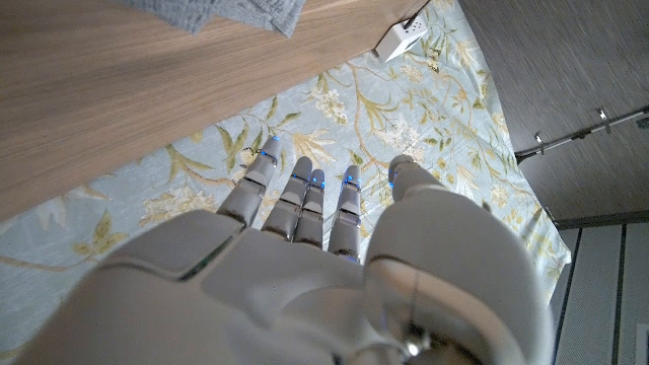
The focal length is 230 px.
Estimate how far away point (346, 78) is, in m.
0.548
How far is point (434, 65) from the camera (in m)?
0.725
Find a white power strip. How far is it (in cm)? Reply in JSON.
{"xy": [400, 40], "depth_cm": 56.5}
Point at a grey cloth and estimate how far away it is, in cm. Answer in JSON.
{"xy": [269, 14], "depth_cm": 26.3}
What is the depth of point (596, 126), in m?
1.327
